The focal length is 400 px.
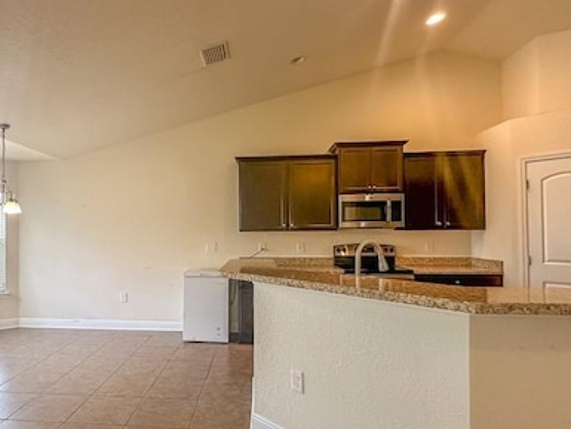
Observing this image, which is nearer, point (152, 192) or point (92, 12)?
point (92, 12)

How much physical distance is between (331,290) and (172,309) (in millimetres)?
3662

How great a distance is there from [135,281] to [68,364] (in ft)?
5.17

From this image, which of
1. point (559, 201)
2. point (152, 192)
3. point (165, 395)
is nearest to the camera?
point (165, 395)

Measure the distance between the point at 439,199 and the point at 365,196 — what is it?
0.94 m

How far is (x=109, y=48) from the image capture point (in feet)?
8.70

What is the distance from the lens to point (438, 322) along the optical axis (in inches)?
74.5

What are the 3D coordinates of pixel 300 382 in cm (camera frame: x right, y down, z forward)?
(6, 101, 241)

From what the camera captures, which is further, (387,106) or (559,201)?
(387,106)

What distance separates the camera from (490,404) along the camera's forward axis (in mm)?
1803

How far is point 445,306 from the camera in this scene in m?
1.73

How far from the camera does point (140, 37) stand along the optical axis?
2.66 meters

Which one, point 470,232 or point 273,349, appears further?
point 470,232

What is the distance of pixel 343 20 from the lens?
370 centimetres

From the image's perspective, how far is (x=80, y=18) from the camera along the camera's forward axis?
7.36ft

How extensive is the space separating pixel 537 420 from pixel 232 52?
3.15m

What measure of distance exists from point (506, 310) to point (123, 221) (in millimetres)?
4619

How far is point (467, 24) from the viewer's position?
4.82 metres

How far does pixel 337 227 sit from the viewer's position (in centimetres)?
505

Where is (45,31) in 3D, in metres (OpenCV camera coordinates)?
(-1.49, -1.13, 2.25)

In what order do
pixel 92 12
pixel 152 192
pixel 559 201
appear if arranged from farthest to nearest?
pixel 152 192
pixel 559 201
pixel 92 12

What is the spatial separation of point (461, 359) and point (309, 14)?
8.91 ft

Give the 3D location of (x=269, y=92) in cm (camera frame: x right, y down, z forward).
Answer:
(-26, -151, 505)
